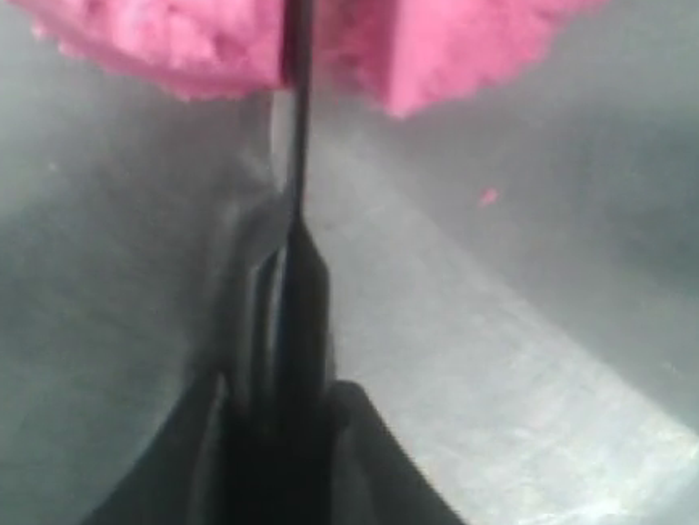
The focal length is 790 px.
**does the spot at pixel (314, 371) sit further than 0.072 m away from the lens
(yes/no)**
yes

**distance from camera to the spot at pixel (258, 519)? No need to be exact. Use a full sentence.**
The distance between the lens and the spot at pixel (258, 519) is 11 cm.

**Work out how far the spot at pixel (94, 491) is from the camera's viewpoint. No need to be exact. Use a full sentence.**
In this image, the depth of the spot at pixel (94, 491) is roughly 11 cm.

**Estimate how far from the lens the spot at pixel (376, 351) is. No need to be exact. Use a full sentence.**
The range from the camera to the spot at pixel (376, 351) is 12 cm.

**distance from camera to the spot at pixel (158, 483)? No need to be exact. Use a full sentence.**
In camera coordinates, the spot at pixel (158, 483) has a depth of 9 cm.

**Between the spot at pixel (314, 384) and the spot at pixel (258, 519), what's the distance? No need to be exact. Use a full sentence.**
The distance from the spot at pixel (314, 384) to the spot at pixel (258, 519) is 2 cm.

